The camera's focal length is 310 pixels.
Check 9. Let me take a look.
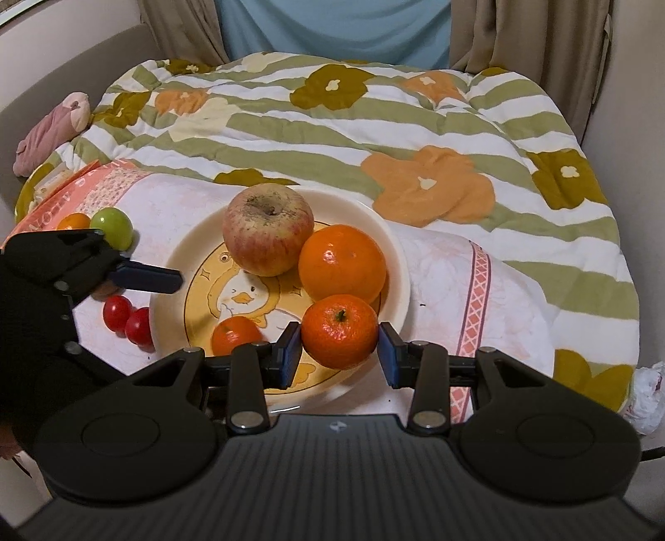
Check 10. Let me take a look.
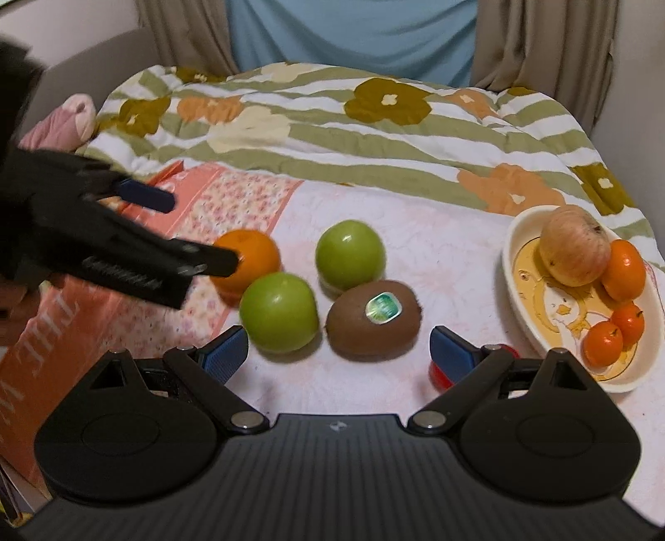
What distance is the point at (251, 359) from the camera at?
roughly 206mm
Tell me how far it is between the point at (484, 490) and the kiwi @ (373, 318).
roughly 150mm
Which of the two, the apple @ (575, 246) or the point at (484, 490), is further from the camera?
the apple @ (575, 246)
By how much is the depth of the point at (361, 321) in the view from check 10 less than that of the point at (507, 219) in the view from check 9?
322mm
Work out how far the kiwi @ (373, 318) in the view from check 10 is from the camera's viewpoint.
roughly 186mm
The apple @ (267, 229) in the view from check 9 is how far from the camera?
roughly 208mm
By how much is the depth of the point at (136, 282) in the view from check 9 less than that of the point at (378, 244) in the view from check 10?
49mm
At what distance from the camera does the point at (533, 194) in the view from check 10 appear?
roughly 587mm
